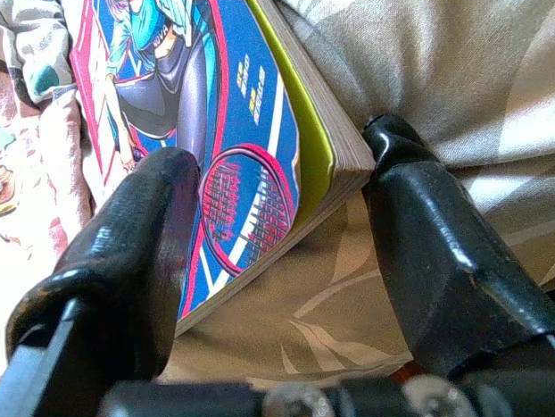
Of pixel (34, 19) and pixel (407, 76), the lower depth value goes to pixel (407, 76).
When pixel (466, 136) and pixel (75, 114) are compared by camera distance, the farther is pixel (75, 114).
Comparing pixel (45, 14) and pixel (28, 299), the more distant object is pixel (45, 14).
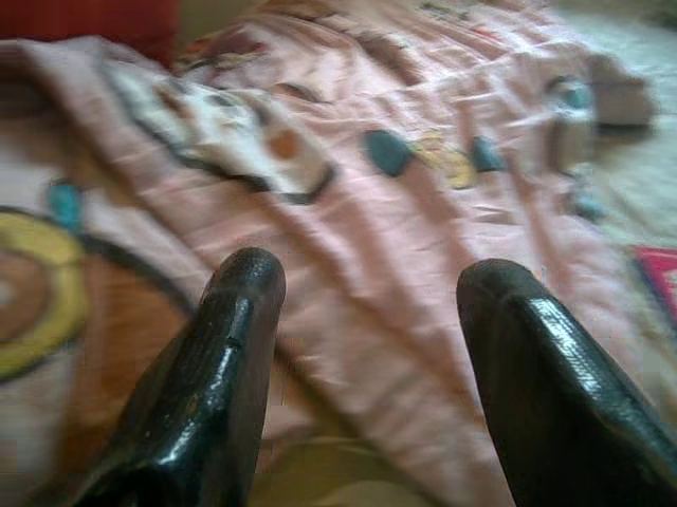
Of pixel (588, 337) and pixel (438, 420), the lower depth value goes to pixel (588, 337).
When pixel (591, 228) and pixel (157, 203) are compared by camera distance, the farther is pixel (591, 228).
Comparing pixel (527, 353) and pixel (387, 434), the more distant object is pixel (387, 434).
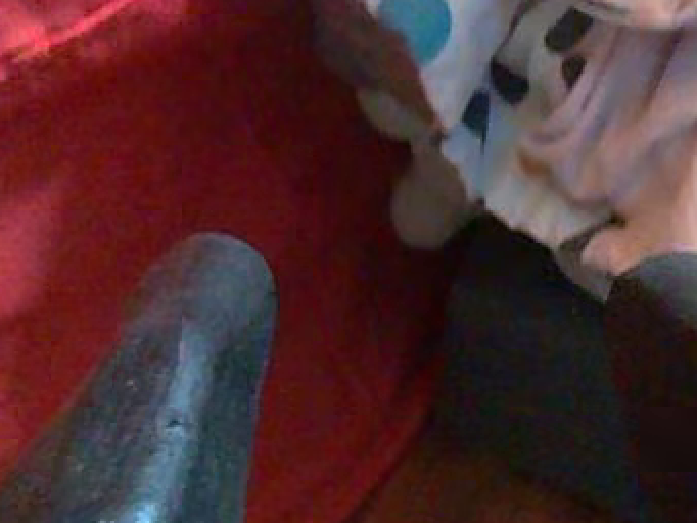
Of pixel (440, 139) and pixel (97, 17), the lower depth value goes to pixel (97, 17).
When pixel (144, 348) and pixel (624, 186) are compared by camera distance, the farther is pixel (624, 186).
Comparing pixel (43, 182) and pixel (68, 430), the more distant object is pixel (43, 182).
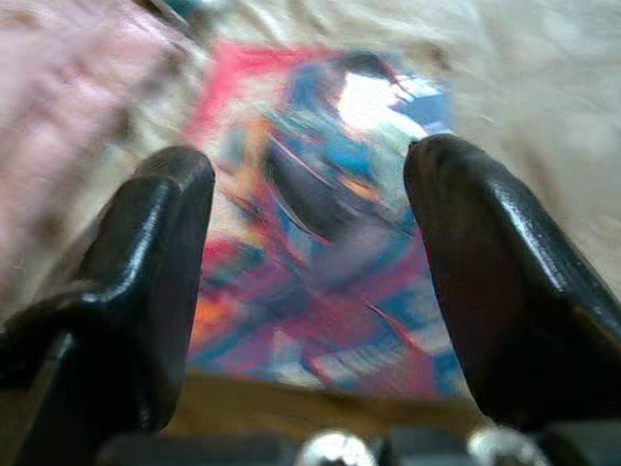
Of pixel (199, 188) and pixel (350, 378), the lower depth value goes to pixel (199, 188).
When pixel (1, 175) and pixel (255, 463) are compared by camera distance, the farther is pixel (1, 175).
Comparing pixel (575, 251) and pixel (295, 354), the more distant object is pixel (295, 354).
